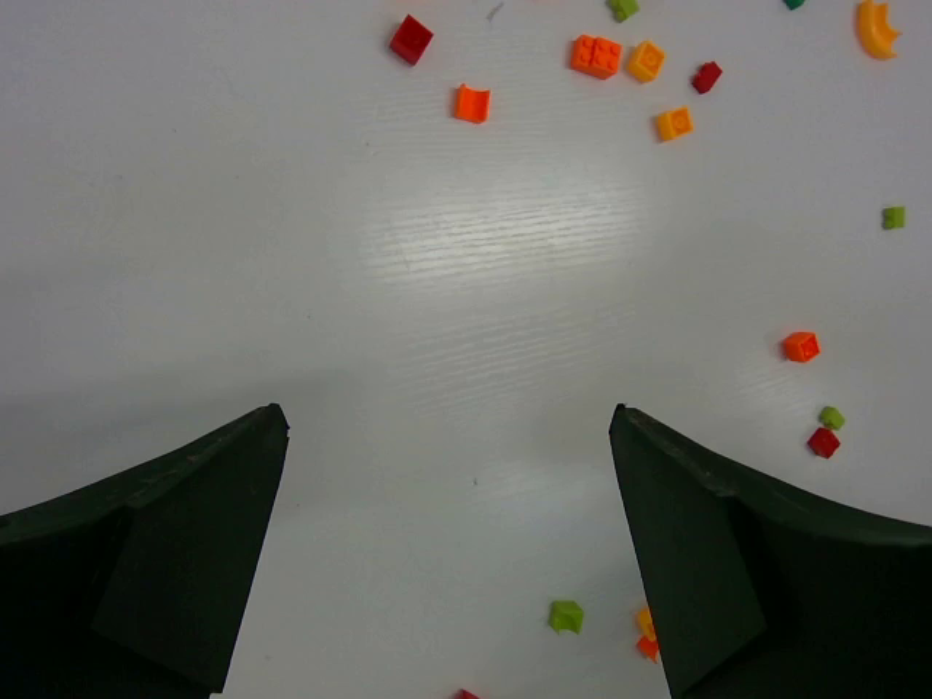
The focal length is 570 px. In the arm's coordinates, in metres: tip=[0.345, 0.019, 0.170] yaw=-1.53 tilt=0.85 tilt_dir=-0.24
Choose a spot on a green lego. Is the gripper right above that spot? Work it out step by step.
Green lego: at (568, 615)
Where the gripper would land: (366, 366)
Gap right in the picture ~ 0.122 m
Gap up in the picture ~ -0.162 m
Picture right, in the arm's axes = (cos(yaw), sin(yaw)) = (cos(-1.53), sin(-1.53)) = (0.041, -0.999)
Picture up, in the arm's axes = (-sin(yaw), cos(yaw)) = (0.999, 0.041)
Move = gap right * picture right + gap up * picture up = 0.122 * (0.041, -0.999) + (-0.162) * (0.999, 0.041) = (-0.157, -0.129) m
Goal = tip + move = (0.345, 0.019) + (-0.157, -0.129) = (0.188, -0.110) m
Length of the move = sqrt((-0.157)**2 + (-0.129)**2) = 0.203 m
Lined up (within 0.02 m)? 0.203 >= 0.02, so no
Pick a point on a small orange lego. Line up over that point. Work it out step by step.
Small orange lego: at (471, 101)
Where the gripper would land: (366, 366)
Gap right in the picture ~ 0.057 m
Gap up in the picture ~ 0.139 m
Picture right, in the arm's axes = (cos(yaw), sin(yaw)) = (cos(-1.53), sin(-1.53)) = (0.041, -0.999)
Picture up, in the arm's axes = (-sin(yaw), cos(yaw)) = (0.999, 0.041)
Move = gap right * picture right + gap up * picture up = 0.057 * (0.041, -0.999) + 0.139 * (0.999, 0.041) = (0.141, -0.051) m
Goal = tip + move = (0.345, 0.019) + (0.141, -0.051) = (0.486, -0.032) m
Length of the move = sqrt(0.141**2 + (-0.051)**2) = 0.150 m
Lined up before moving (within 0.02 m)? 0.150 >= 0.02, so no
